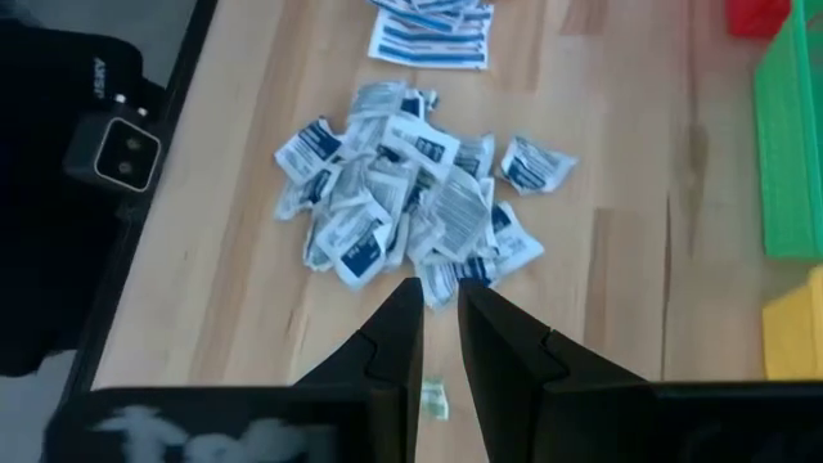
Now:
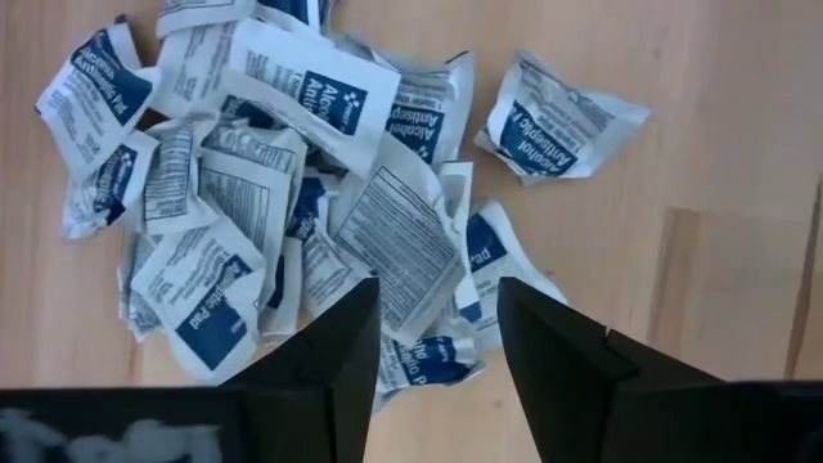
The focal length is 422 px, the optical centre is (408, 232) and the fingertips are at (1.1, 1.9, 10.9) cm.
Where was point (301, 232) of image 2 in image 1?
[409, 209]
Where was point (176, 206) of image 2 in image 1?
[352, 192]
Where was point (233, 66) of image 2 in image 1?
[386, 132]
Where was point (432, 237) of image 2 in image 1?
[475, 207]
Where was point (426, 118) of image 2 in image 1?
[471, 163]
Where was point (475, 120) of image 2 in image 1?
[495, 163]
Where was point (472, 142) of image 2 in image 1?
[494, 174]
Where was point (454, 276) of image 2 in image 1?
[485, 224]
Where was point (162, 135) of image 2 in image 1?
[344, 165]
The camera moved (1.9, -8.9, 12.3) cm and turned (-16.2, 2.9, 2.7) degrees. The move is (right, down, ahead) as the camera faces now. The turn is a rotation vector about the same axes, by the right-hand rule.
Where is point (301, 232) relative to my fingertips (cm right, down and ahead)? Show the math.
Match in image 1: (409, 209)
Lens distortion: small
Corrected for the turn = (409, 209) rotated by (16.2, -2.9, -2.7) degrees = (383, 84)
Parallax in y = 84 - 232 = -148 px
Pixels from centre = 84 - 232 = -148 px
Depth = (focal length × move down - pixels from centre × move ahead) / parallax = (422 × (-8.9) - (-148) × 12.3) / (-148) = (-3755.8 - (-1820.4)) / (-148) = -1935.4 / (-148) = 13.1 cm
Right of the camera = (x - centre x) × depth / focal length = (301 - 408) × 13.1 / 422 = -3.3 cm
Down from the camera = (y - centre y) × depth / focal length = (232 - 232) × 13.1 / 422 = 0.0 cm
From the fingertips = (right, down, depth) - fingertips = (-3.3, 0.0, 13.1) - (1.1, 1.9, 10.9) = (-4.4, -1.9, 2.2) cm
If I closed now, would that point be between the fingertips? no
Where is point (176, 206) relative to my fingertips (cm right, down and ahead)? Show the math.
Match in image 1: (352, 192)
Lens distortion: small
Corrected for the turn = (352, 192) rotated by (16.2, -2.9, -2.7) degrees = (320, 67)
Parallax in x = 320 - 176 = 144 px
Pixels from centre = 320 - 408 = -88 px
Depth = (focal length × move right - pixels from centre × move ahead) / parallax = (422 × 1.9 - (-88) × 12.3) / 144 = (801.8 - (-1082.4)) / 144 = 1884.2 / 144 = 13.1 cm
Right of the camera = (x - centre x) × depth / focal length = (176 - 408) × 13.1 / 422 = -7.2 cm
Down from the camera = (y - centre y) × depth / focal length = (206 - 232) × 13.1 / 422 = -0.8 cm
From the fingertips = (right, down, depth) - fingertips = (-7.2, -0.8, 13.1) - (1.1, 1.9, 10.9) = (-8.3, -2.7, 2.2) cm
If I closed now, would that point be between the fingertips? no
